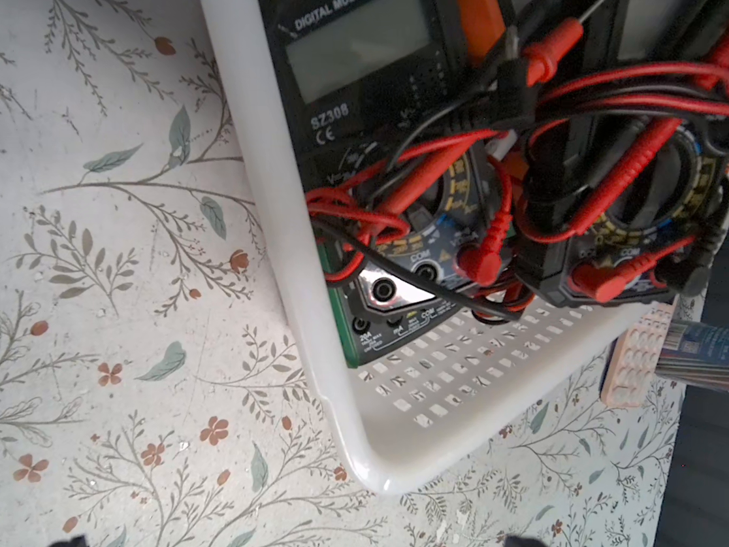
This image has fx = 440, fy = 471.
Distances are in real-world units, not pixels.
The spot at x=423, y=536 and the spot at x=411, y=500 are 39 millimetres apart.
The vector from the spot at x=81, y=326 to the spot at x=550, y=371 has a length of 248 millimetres.
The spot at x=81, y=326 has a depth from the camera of 191 millimetres.
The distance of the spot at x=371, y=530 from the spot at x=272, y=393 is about 142 millimetres.
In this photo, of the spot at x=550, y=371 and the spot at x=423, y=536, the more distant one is the spot at x=423, y=536.
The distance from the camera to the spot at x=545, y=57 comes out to 151 millimetres.
